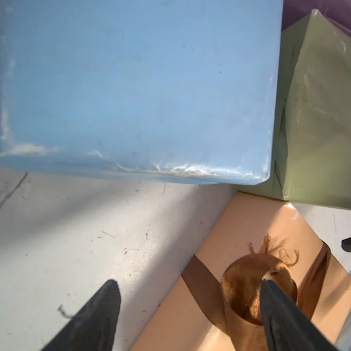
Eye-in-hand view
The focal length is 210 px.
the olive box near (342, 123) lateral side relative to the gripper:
Right
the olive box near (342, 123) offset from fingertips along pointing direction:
10.7 centimeters
